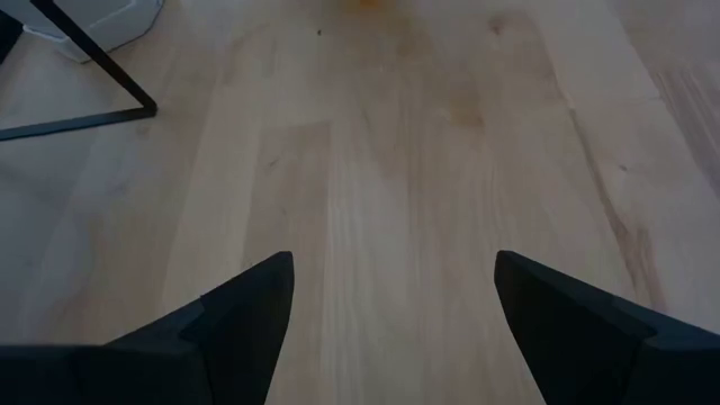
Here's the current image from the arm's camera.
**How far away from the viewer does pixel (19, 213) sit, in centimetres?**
25.2 cm

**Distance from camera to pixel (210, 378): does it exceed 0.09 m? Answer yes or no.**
No

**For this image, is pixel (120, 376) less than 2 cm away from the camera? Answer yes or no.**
No

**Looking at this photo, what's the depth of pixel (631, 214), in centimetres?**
17.1 cm

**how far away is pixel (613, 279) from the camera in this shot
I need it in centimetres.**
15.9 cm

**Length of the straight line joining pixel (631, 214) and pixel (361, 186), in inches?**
5.3 in

